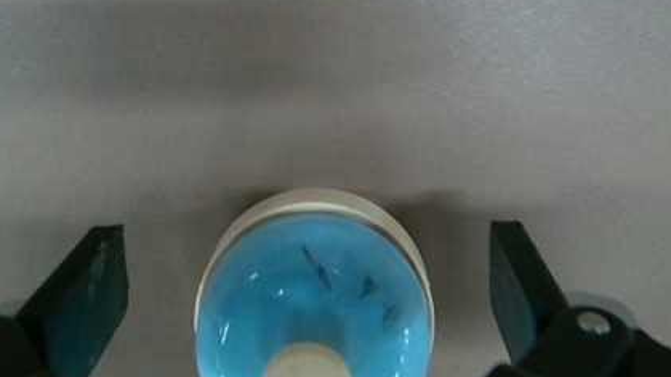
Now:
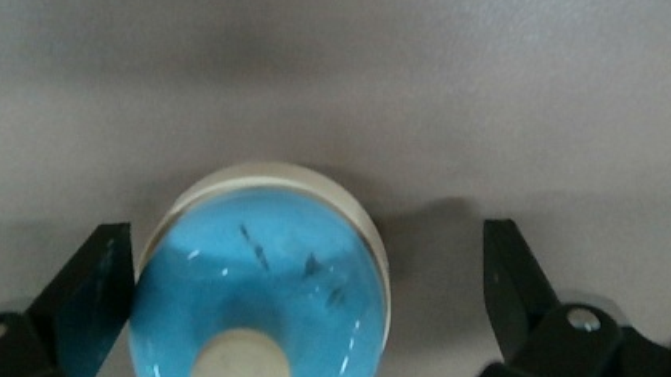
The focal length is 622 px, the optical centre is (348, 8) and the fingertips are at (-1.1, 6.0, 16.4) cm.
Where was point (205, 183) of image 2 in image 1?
[262, 208]
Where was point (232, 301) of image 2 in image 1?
[295, 317]
